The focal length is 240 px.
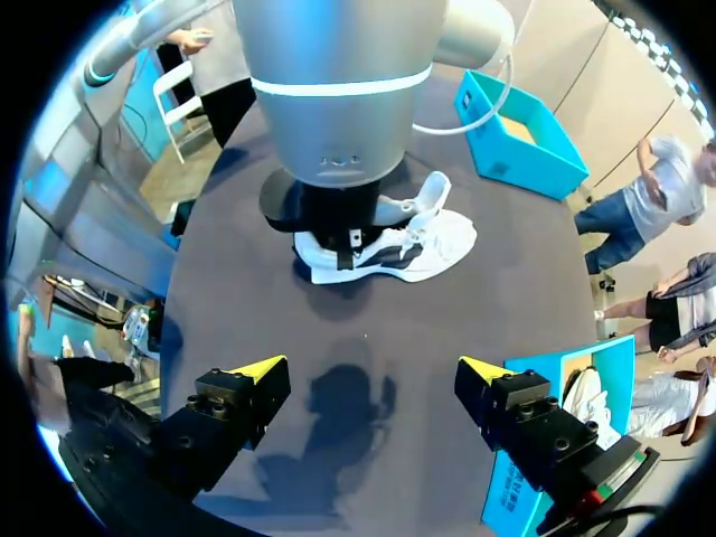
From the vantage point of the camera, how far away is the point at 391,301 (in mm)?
371

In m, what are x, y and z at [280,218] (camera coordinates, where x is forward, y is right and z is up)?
(0.198, -0.085, 0.051)

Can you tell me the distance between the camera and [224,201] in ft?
1.33

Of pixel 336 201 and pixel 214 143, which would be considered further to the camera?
pixel 214 143

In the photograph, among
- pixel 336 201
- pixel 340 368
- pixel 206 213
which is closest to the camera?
pixel 336 201

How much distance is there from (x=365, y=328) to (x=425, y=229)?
173 millimetres

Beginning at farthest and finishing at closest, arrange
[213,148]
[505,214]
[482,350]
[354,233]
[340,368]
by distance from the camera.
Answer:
[213,148]
[505,214]
[482,350]
[340,368]
[354,233]

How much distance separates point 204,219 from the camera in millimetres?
390

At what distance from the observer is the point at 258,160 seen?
0.45 metres

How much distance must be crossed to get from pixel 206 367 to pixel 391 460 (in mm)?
341

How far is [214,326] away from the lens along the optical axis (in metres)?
0.33

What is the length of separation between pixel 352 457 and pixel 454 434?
16.9cm

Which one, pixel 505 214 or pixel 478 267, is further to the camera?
pixel 505 214

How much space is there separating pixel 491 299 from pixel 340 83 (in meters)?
0.41

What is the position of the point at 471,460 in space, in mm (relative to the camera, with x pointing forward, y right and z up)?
(291, 171, -324)

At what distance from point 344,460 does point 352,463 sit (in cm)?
1.5

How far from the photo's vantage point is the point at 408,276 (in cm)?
37.2

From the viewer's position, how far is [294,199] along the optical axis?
0.20 m

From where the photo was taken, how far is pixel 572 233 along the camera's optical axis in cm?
46.8

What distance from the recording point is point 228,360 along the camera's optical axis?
0.32 meters

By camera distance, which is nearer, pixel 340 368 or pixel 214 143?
pixel 340 368

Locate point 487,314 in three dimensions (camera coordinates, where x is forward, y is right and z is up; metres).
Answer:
(0.377, 0.199, -0.070)

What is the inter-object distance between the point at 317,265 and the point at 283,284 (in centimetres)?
8.8
